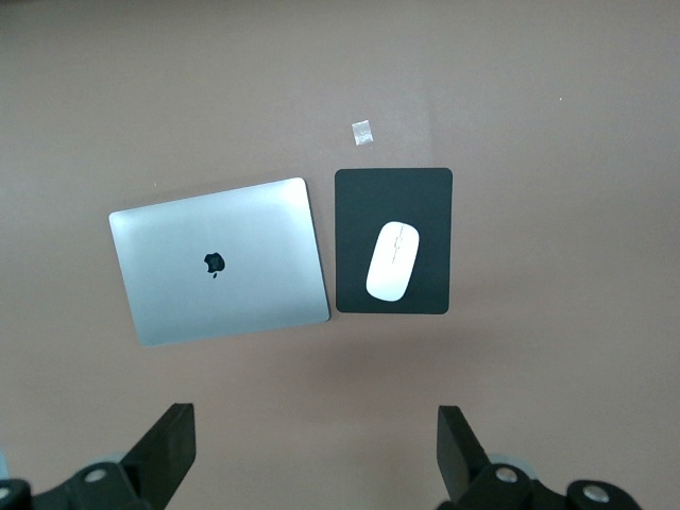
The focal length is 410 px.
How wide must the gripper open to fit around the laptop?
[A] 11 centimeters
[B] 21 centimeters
B
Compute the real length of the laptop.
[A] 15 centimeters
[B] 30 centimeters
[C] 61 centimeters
B
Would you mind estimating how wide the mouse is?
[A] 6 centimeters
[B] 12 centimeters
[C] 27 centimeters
A
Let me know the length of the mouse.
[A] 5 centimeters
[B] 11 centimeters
B
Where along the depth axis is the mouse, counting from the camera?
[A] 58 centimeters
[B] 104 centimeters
A
